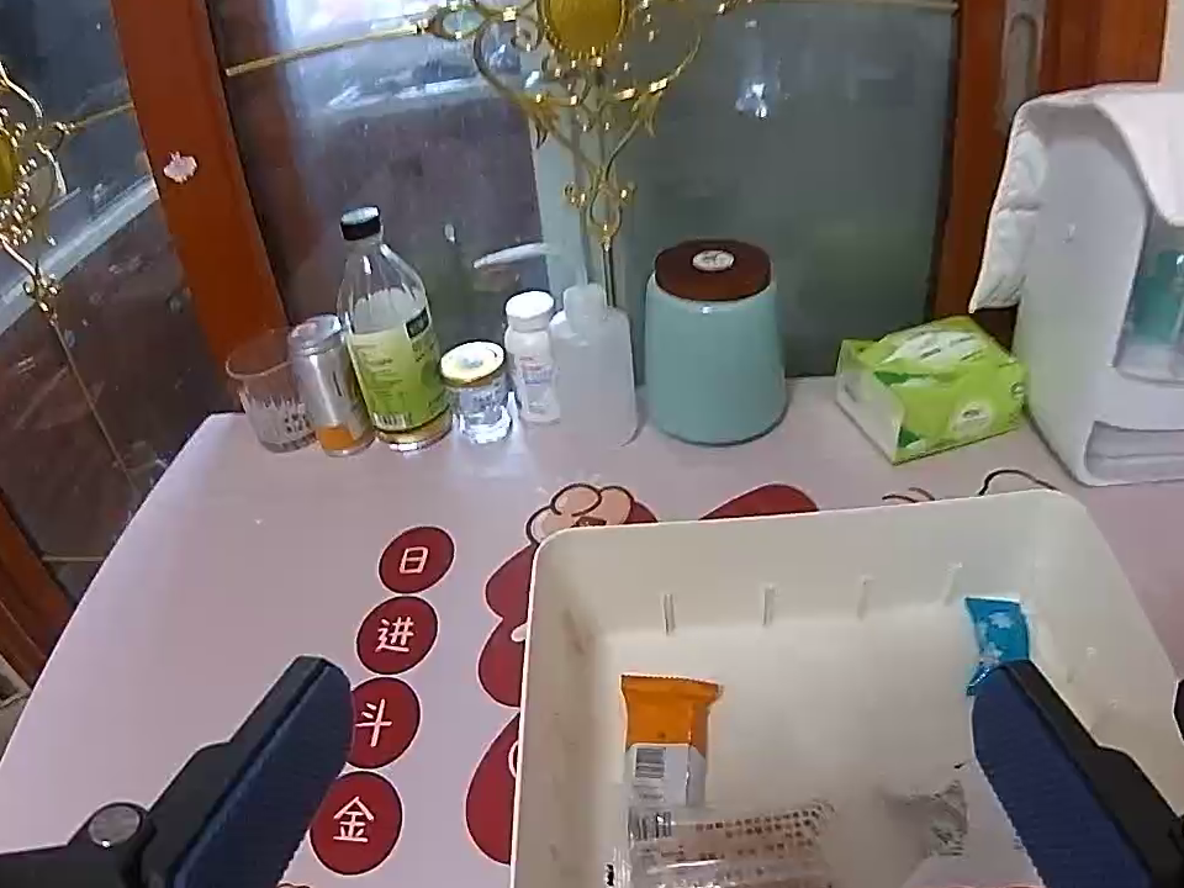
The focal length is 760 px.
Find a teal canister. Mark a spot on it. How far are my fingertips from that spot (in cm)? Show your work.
Where the fingertips would meet: at (652, 651), depth ≈ 13.1 cm
Teal canister: at (715, 339), depth ≈ 53.9 cm
Ahead = object depth − fingertip depth = 53.9 − 13.1 = 40.8 cm
Right of the fingertips ≈ 4.5 cm
Down from the fingertips ≈ -11.6 cm
Straight-line distance = √(ahead² + right² + down²) = √(40.8² + 4.5² + (-11.6)²) = 42.7 cm
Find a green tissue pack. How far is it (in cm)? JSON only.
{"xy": [931, 382], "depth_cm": 54.2}
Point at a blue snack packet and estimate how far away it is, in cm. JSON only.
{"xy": [995, 633], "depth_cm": 41.2}
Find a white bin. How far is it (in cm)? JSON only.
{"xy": [789, 528], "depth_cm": 40.9}
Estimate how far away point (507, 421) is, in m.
0.625
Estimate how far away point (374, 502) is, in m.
0.569
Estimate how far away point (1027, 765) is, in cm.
8.8
